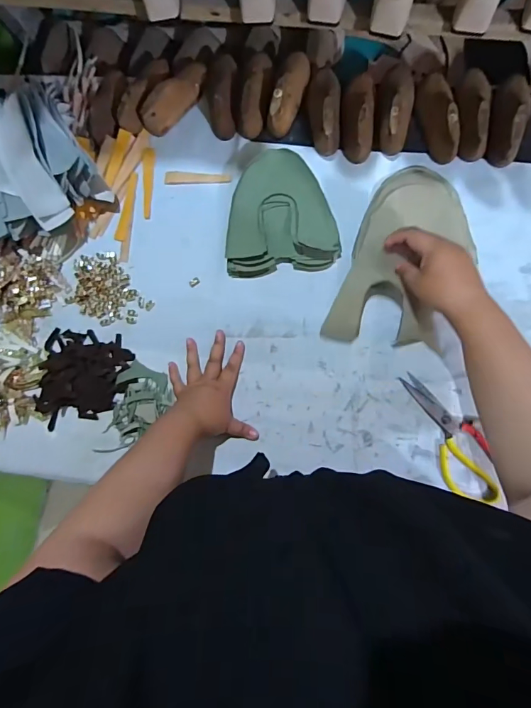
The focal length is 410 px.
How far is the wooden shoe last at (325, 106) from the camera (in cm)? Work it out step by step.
Edges: (323, 67), (323, 156)
Physical size ≈ 13.6 cm
Size in the image = 156 - 67 = 89 px
Distance = focal length × physical size / size in the image = 410 × 13.6 / 89 = 62.7 cm
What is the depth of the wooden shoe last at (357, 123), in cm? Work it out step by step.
Edges: (359, 75), (355, 164)
Physical size ≈ 13.6 cm
Size in the image = √((359 - 355)² + (164 - 75)²) = 89 px
Distance = focal length × physical size / size in the image = 410 × 13.6 / 89 = 62.7 cm
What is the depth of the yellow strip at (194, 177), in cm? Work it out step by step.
Edges: (164, 178), (231, 178)
Physical size ≈ 11.1 cm
Size in the image = 231 - 164 = 67 px
Distance = focal length × physical size / size in the image = 410 × 11.1 / 67 = 67.9 cm
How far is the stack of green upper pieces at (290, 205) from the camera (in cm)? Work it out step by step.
Edges: (268, 149), (268, 274)
Physical size ≈ 19.5 cm
Size in the image = 274 - 149 = 125 px
Distance = focal length × physical size / size in the image = 410 × 19.5 / 125 = 64.0 cm
